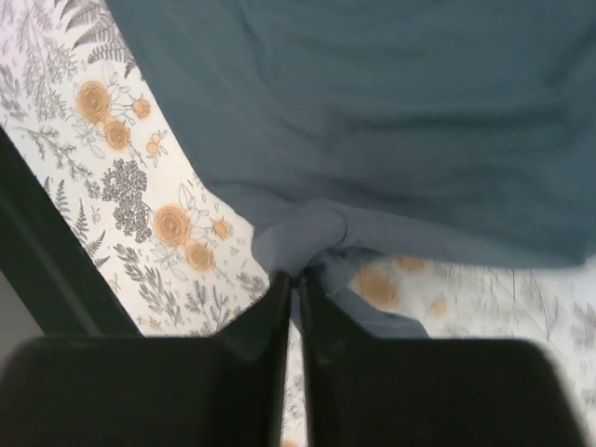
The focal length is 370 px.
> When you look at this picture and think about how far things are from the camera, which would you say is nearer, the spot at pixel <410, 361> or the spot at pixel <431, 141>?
The spot at pixel <410, 361>.
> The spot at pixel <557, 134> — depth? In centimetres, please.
About 25.8 centimeters.
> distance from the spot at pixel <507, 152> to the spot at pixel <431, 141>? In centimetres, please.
About 5.4 centimeters.
